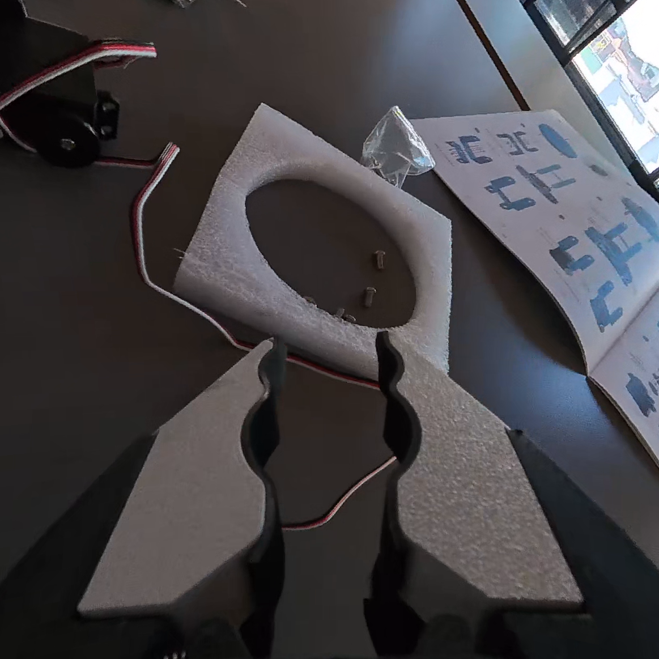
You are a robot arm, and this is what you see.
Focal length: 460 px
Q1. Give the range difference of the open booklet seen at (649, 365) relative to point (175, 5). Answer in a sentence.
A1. It's 6cm farther away.

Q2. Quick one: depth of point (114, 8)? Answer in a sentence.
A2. Point (114, 8) sits about 24cm away.

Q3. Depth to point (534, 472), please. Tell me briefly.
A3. Close to 8cm.

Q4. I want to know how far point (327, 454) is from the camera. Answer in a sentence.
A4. It's roughly 17cm from the lens.

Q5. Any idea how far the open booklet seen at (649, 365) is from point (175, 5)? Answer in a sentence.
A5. It comes to 37cm.

